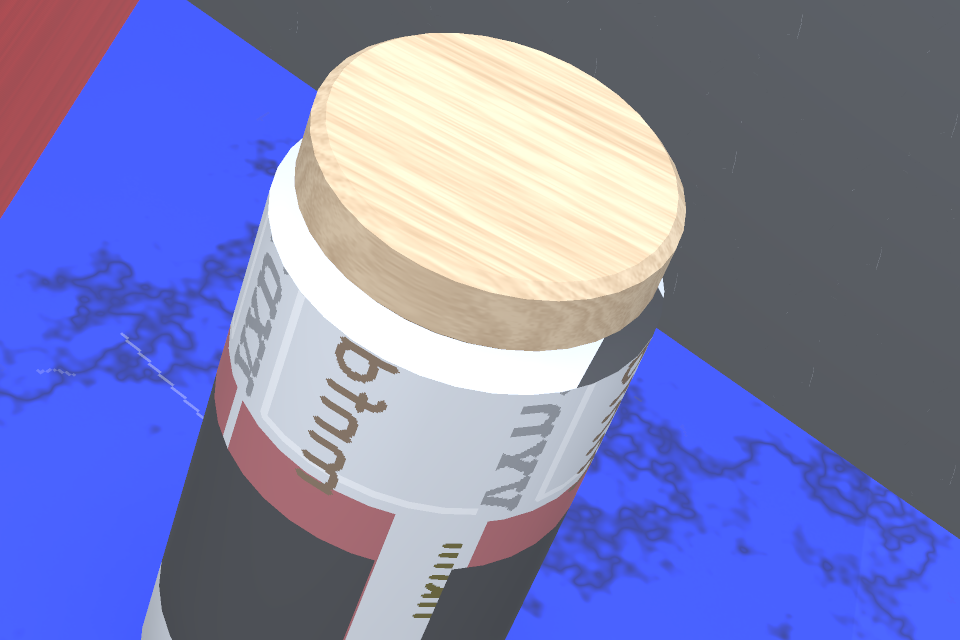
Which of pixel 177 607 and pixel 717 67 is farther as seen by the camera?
pixel 717 67

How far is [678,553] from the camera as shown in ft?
1.603

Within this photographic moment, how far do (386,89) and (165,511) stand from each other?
0.149 metres

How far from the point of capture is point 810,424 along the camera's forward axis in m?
0.814

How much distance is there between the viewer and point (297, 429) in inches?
13.55

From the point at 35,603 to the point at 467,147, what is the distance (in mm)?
154

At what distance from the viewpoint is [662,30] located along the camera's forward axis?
767 millimetres

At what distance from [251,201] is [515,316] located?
22.3 centimetres

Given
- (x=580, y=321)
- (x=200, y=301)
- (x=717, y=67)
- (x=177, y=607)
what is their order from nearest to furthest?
1. (x=580, y=321)
2. (x=177, y=607)
3. (x=200, y=301)
4. (x=717, y=67)

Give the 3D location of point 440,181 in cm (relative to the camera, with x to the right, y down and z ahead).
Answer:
(-0.6, -2.1, 32.7)

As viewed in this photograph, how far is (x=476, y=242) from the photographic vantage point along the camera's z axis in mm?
320

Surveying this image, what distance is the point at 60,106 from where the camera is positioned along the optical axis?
28.1cm

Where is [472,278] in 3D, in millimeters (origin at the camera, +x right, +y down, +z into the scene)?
(-1, -6, 315)

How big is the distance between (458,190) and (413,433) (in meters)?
0.039

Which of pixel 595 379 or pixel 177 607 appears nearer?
pixel 595 379

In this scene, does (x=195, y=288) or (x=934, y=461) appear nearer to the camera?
(x=195, y=288)

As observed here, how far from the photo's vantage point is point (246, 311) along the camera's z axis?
1.153 ft

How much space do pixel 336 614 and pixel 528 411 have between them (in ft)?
0.193

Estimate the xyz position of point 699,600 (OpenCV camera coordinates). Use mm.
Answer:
(49, 63, 480)

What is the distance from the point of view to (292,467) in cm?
34.9

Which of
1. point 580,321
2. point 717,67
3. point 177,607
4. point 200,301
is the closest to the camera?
point 580,321

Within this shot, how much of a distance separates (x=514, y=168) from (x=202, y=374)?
0.558 ft

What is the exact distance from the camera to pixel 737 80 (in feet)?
2.491
